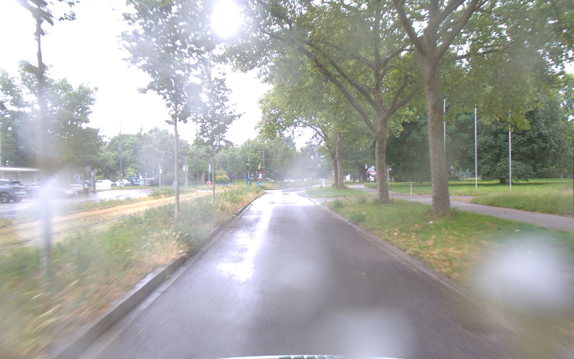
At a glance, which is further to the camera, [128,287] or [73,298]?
[128,287]

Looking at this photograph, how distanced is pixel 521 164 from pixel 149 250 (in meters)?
41.6

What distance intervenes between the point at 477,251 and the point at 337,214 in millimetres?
12106

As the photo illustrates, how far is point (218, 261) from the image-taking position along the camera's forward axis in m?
8.86

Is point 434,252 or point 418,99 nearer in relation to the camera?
point 434,252

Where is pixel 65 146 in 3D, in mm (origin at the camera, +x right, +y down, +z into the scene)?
(-22907, -2910, 48774)

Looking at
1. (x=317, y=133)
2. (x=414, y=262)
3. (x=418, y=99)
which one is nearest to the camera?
(x=414, y=262)

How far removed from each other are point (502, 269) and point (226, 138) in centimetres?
1420

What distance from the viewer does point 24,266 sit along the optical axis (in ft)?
19.5

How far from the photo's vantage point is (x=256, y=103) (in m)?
53.7

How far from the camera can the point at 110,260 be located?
7504mm

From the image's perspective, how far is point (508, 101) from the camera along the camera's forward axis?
73.9 feet

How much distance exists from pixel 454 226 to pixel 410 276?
5752 mm

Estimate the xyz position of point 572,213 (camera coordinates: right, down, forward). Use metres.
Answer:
(9.41, 1.19, 16.16)

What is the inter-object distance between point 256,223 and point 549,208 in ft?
35.3

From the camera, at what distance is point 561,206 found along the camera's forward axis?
57.4ft

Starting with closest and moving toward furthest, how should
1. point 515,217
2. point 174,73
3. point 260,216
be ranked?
point 174,73 → point 515,217 → point 260,216

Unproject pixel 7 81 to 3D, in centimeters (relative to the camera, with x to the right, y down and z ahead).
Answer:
(-2776, -883, 4713)

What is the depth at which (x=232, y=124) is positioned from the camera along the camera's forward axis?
20.1 metres

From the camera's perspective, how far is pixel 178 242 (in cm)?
863

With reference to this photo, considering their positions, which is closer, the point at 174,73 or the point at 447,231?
the point at 447,231

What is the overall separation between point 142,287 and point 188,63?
8.31 metres

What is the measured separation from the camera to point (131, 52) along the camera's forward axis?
12.4 metres
